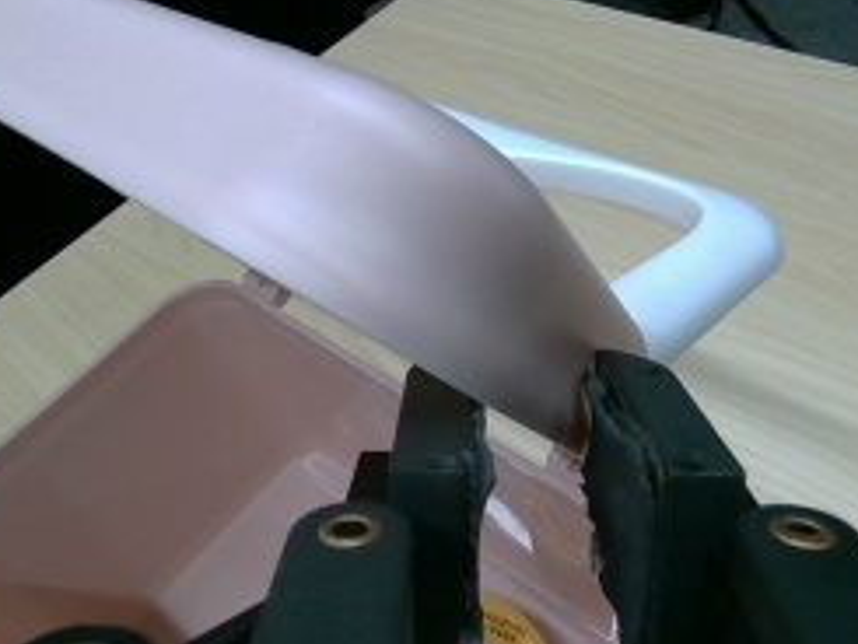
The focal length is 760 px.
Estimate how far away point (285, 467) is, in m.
0.390
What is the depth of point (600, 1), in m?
1.760
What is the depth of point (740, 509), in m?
0.074
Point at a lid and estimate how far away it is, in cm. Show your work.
Position in the image: (316, 169)
Opposite edges: (162, 212), (260, 43)
Apparent span = √((260 - 162)² + (212 - 43)²) = 195 px
Actual span ≈ 2.2 cm
Depth = focal length · actual span / apparent span = 760 · 2.2 / 195 = 8.6 cm
